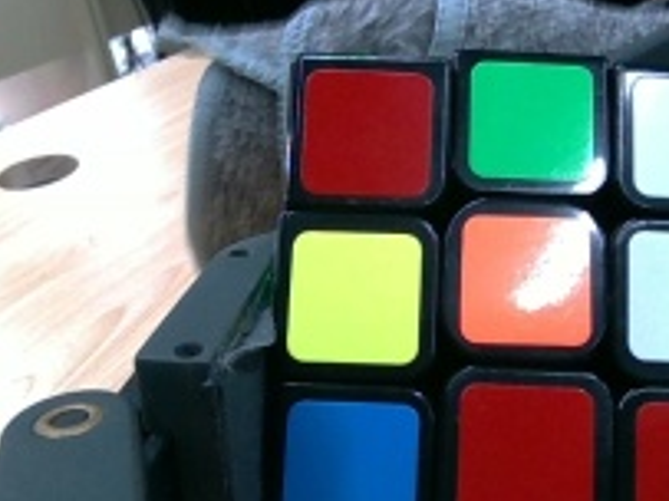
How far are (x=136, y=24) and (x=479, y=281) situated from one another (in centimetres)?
207.4

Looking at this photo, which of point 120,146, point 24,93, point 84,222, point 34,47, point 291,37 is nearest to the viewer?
point 291,37

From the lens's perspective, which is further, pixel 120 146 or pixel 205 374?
pixel 120 146

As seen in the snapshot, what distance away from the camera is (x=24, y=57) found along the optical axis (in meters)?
1.787

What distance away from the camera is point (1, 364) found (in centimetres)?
31.8

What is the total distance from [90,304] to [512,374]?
297mm

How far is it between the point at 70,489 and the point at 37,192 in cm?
42.3

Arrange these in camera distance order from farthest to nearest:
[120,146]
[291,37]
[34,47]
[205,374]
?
1. [34,47]
2. [120,146]
3. [291,37]
4. [205,374]

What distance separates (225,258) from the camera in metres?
0.100

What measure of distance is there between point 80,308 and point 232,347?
286mm

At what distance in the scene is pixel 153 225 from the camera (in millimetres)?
403

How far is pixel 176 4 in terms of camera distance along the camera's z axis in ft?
4.971

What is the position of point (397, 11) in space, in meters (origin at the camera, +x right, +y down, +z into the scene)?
(0.013, -0.048, 0.144)

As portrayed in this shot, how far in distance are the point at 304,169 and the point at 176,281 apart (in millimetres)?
275

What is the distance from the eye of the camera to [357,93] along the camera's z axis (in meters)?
0.090

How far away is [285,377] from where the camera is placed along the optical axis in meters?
0.087

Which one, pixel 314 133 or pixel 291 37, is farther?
pixel 291 37

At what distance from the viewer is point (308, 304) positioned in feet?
0.287

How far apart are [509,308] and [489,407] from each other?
0.012 metres

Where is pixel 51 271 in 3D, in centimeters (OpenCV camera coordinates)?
(-13.8, 1.1, 37.6)

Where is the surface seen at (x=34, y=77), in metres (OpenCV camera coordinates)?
(-0.772, -0.451, 1.999)

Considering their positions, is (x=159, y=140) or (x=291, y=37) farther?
(x=159, y=140)

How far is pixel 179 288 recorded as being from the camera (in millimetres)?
350
